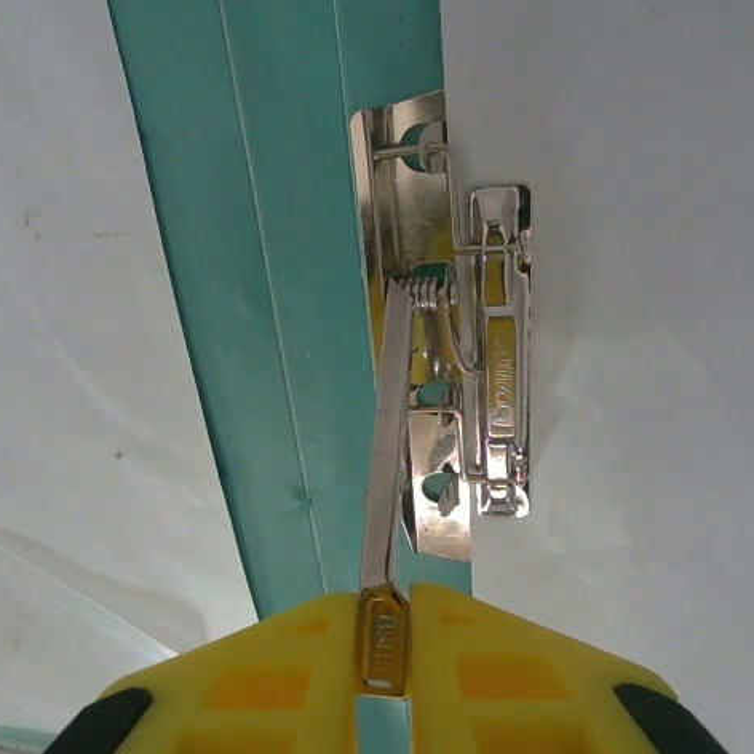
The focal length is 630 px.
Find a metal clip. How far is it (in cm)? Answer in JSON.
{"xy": [464, 275], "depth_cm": 11.3}
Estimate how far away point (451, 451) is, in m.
0.130
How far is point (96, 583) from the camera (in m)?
0.180
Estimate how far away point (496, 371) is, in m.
0.120
